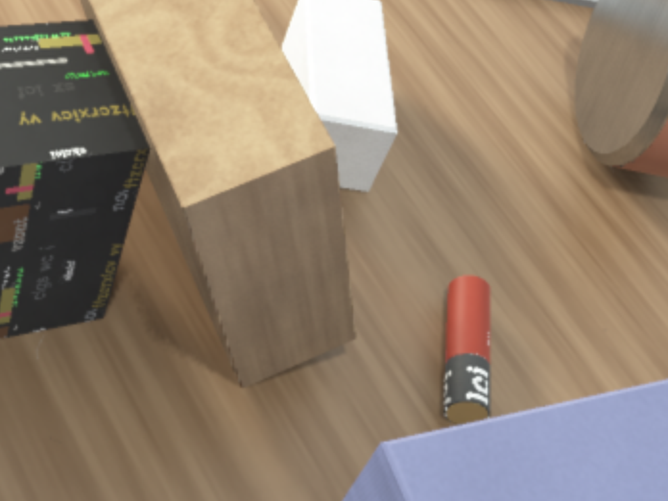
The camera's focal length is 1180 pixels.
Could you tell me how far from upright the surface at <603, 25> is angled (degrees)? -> 0°.
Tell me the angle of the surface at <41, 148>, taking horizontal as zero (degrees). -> 0°.
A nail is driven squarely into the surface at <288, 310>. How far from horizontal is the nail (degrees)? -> 0°.
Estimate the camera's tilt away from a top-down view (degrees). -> 42°.
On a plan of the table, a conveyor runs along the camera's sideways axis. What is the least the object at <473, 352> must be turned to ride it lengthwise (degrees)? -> 84°.
